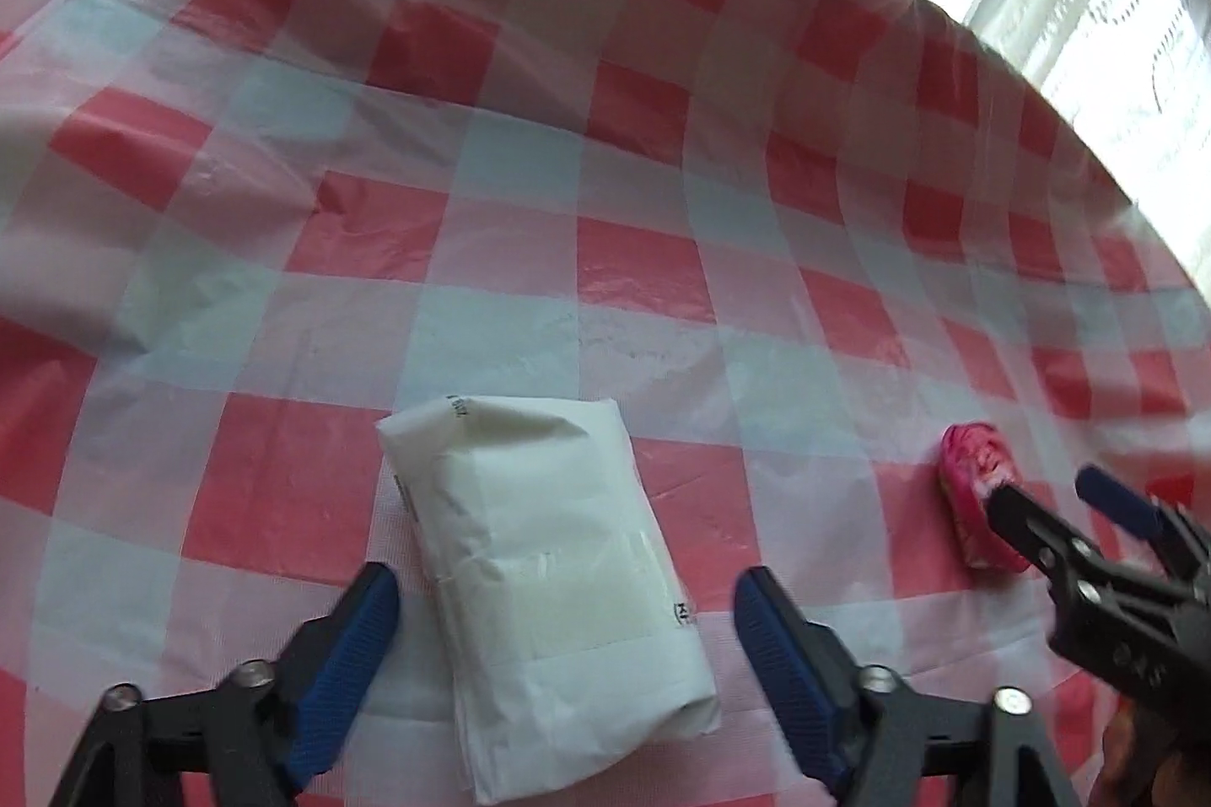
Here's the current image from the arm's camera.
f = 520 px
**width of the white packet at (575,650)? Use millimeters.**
around 49 mm

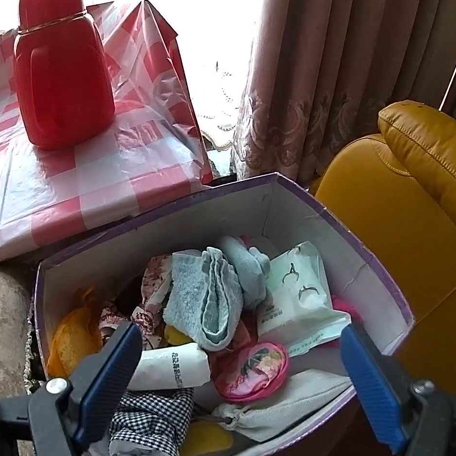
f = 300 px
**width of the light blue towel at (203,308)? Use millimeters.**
around 70 mm

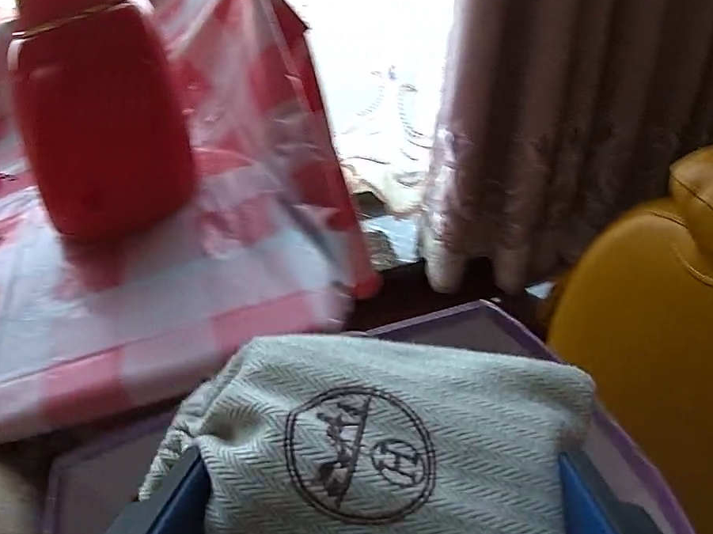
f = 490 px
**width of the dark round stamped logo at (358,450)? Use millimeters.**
around 32 mm

